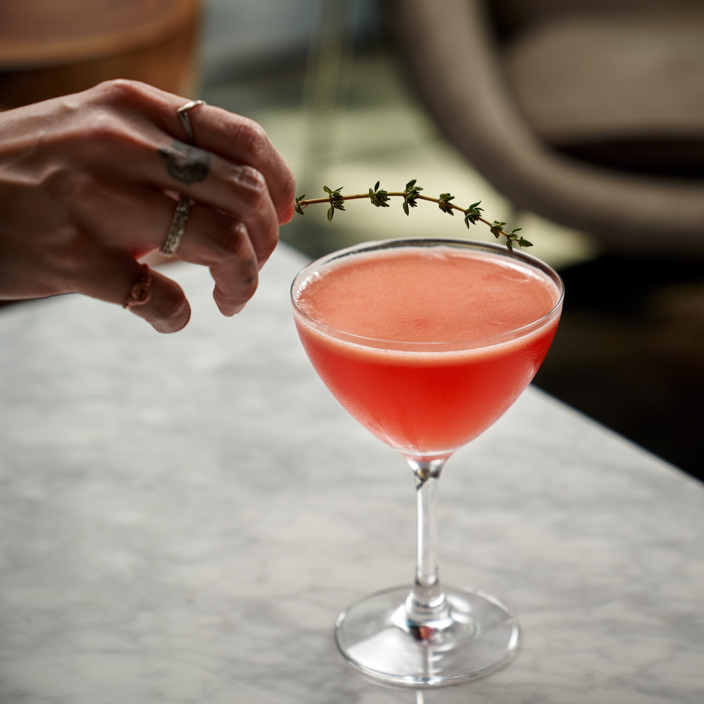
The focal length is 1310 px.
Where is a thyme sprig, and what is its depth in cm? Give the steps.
Position in the image: (412, 202)
Edges: (300, 196), (532, 244)
Span in pixels = sqrt((532 - 300)^2 + (244 - 196)^2) = 237 px
Actual span: about 8.0 cm
Depth = focal length * actual span / span in pixels = 1310 * 8.0 / 237 = 44.2 cm
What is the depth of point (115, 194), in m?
0.41
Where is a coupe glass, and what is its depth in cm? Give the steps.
Position in the image: (481, 393)
Edges: (424, 685), (431, 239)
Span in pixels = sqrt((431 - 424)^2 + (685 - 239)^2) = 446 px
Actual span: about 15.7 cm
Depth = focal length * actual span / span in pixels = 1310 * 15.7 / 446 = 46.1 cm
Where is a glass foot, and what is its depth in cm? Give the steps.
Position in the image: (427, 642)
Edges: (335, 639), (518, 638)
Span in pixels = sqrt((518 - 335)^2 + (639 - 638)^2) = 183 px
Actual span: about 6.6 cm
Depth = focal length * actual span / span in pixels = 1310 * 6.6 / 183 = 47.2 cm
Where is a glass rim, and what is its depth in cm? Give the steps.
Position in the image: (433, 241)
Edges: (290, 292), (562, 292)
Span in pixels = 562 - 290 = 272 px
Actual span: about 9.6 cm
Depth = focal length * actual span / span in pixels = 1310 * 9.6 / 272 = 46.2 cm
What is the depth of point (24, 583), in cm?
49.9
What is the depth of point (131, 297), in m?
0.43
